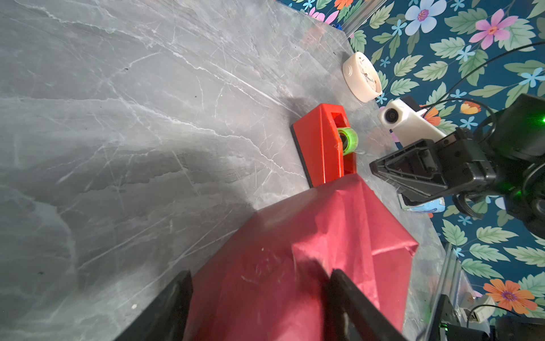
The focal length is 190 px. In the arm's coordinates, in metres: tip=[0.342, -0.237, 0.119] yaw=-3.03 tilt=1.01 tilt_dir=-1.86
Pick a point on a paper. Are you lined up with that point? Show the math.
Paper: pixel (265, 266)
Spot straight below the gripper: (260, 282)
Offset right in the image: about 0.001 m
Offset up in the image: about 0.007 m
Image right, in the arm's axes = (cos(yaw), sin(yaw)) = (cos(-3.03), sin(-3.03)) = (-0.994, -0.111)
Image up, in the arm's axes = (-sin(yaw), cos(yaw)) = (0.111, -0.994)
Move = offset right * image right + offset up * image up = 0.001 * (-0.994, -0.111) + 0.007 * (0.111, -0.994) = (0.000, -0.007) m
Target = tip + move = (0.342, -0.237) + (0.000, -0.007) = (0.342, -0.244) m
Length of the move = sqrt(0.000^2 + (-0.007)^2) = 0.007 m
Lined up (within 0.02 m)? 0.007 < 0.02, so yes
